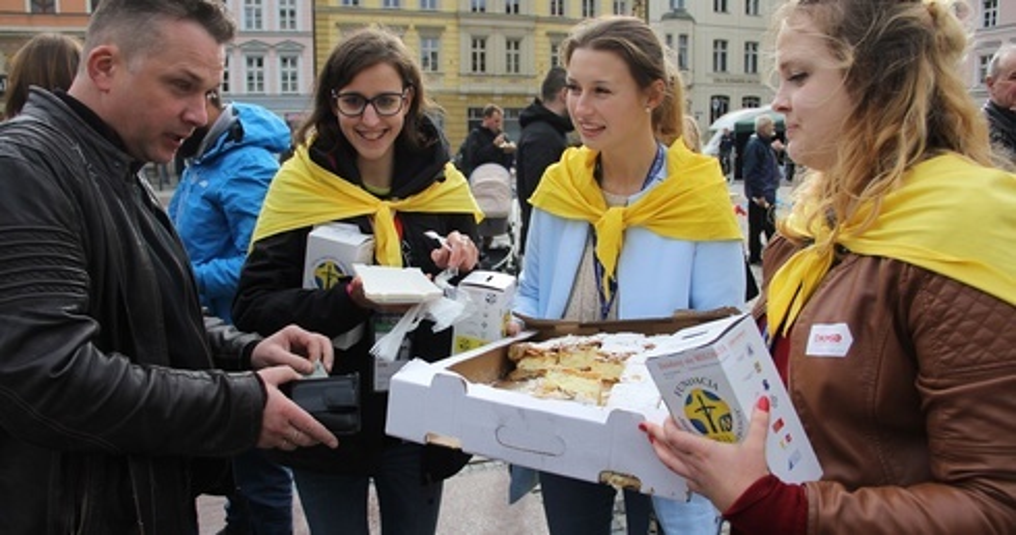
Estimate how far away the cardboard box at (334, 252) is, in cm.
233.0
